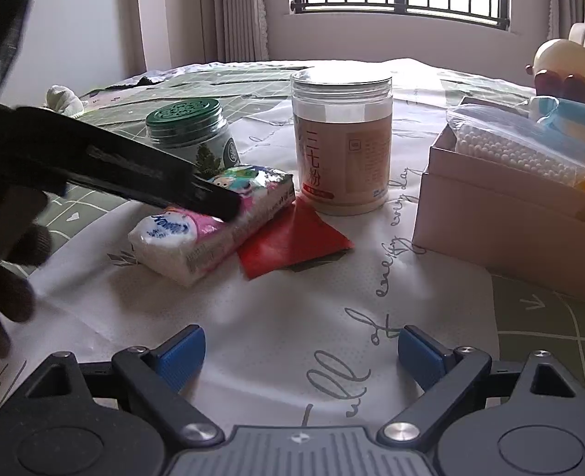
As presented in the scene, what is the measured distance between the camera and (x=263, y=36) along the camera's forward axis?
6.343ft

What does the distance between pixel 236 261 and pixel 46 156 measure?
12.6 centimetres

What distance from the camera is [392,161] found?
322mm

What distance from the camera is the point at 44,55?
107.2cm

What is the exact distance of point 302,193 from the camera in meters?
0.268

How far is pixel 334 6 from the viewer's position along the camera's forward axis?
5.895 feet

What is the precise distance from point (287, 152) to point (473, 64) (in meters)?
1.900

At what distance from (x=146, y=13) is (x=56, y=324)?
1.910m

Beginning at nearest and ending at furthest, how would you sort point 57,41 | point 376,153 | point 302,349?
point 302,349
point 376,153
point 57,41

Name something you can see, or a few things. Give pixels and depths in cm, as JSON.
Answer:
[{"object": "green-lidded jar", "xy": [190, 132], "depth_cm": 25.1}, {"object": "blue-white soft toy", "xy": [571, 118], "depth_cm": 17.8}, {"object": "red packet", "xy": [291, 238], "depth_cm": 21.7}, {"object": "round plush toy", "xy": [567, 68], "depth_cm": 56.2}, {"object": "pack", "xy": [213, 224], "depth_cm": 19.4}, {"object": "pink box", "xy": [525, 220], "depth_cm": 16.1}]

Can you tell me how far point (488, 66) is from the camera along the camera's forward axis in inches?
62.60

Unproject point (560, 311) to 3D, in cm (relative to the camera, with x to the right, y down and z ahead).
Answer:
(15.1, 3.9, 14.8)

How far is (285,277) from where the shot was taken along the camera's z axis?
0.191 metres

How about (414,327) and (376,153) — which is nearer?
(414,327)

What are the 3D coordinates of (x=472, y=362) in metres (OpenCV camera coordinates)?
(0.046, 0.032, 0.076)

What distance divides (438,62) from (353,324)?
6.762 ft

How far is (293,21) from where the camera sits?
6.194ft

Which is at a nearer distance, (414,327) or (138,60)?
(414,327)
